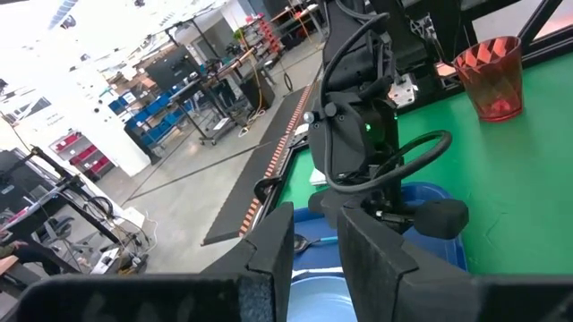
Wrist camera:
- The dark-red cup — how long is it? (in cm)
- 14.2 centimeters.
